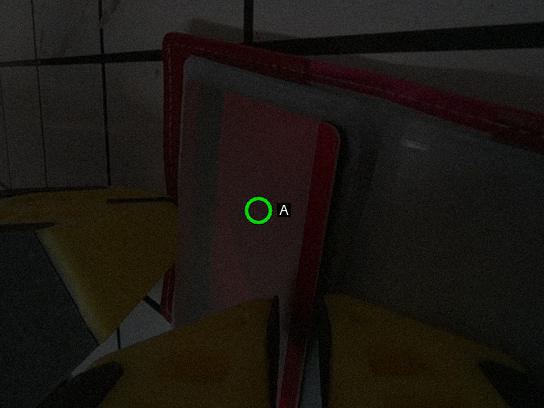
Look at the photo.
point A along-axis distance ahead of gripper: 0.018 m
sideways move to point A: left 0.009 m
